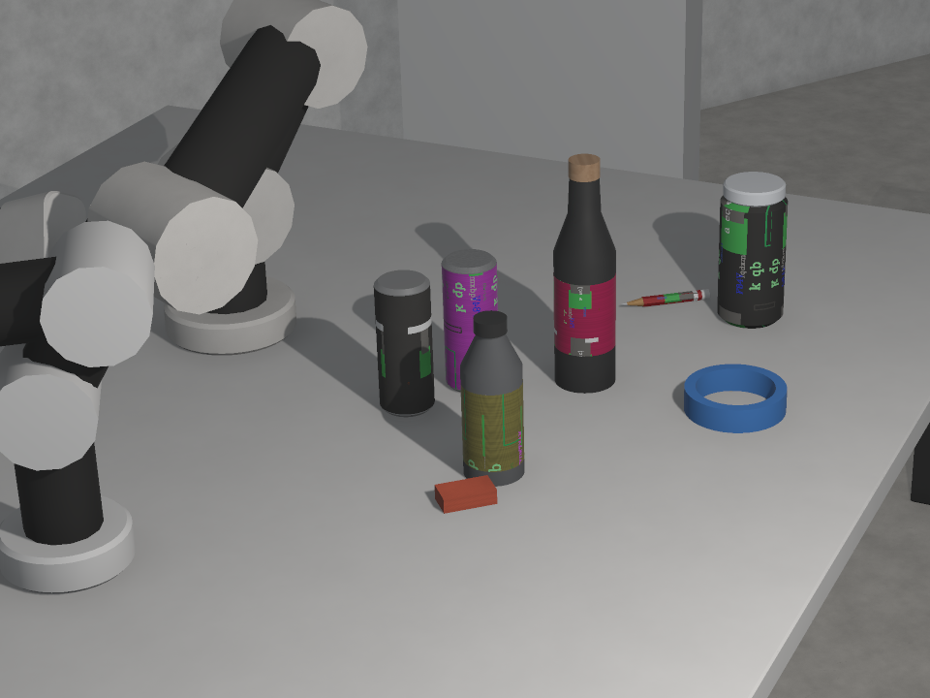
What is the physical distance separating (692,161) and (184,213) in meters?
2.17

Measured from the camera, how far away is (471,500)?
1.82 meters

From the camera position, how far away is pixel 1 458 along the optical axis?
1929mm

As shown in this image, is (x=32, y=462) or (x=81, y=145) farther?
(x=81, y=145)

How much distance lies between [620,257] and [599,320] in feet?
1.11

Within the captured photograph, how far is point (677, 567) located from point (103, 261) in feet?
1.75

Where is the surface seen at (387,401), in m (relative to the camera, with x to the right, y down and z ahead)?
(-0.074, 0.050, 1.976)

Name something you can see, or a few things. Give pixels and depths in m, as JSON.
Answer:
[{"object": "pencil", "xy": [670, 299], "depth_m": 2.187}]

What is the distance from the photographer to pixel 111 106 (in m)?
4.55

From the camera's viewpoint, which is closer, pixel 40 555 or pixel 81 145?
pixel 40 555

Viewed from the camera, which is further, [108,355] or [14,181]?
[14,181]

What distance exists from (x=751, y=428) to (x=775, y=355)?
16.7 cm

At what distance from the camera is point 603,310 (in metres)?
1.98

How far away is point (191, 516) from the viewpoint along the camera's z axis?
1.82m

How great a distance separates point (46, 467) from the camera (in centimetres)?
167.0

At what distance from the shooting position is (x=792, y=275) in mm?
2249

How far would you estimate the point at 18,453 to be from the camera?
1661mm

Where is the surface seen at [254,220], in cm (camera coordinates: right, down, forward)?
(-21.1, -12.8, 207.1)
